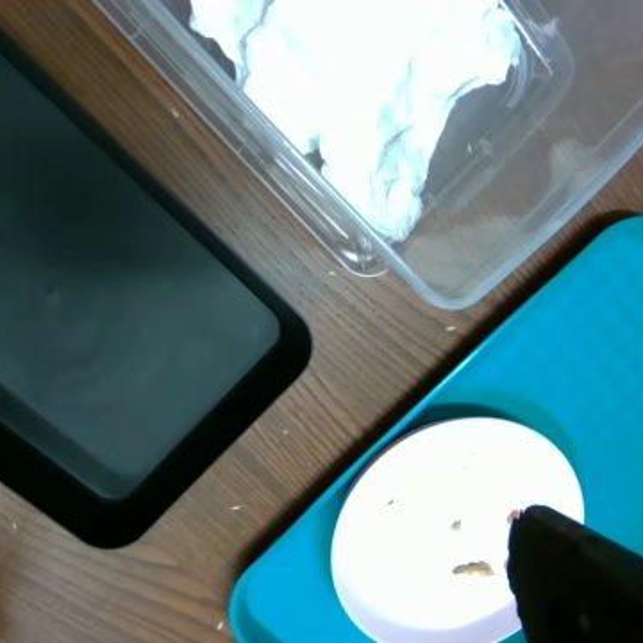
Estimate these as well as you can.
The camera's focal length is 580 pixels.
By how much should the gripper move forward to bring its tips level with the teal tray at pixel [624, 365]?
Something like 291 mm.
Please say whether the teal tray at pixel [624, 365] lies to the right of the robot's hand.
Yes
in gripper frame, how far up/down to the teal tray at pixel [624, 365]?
Move the gripper 137 mm down.
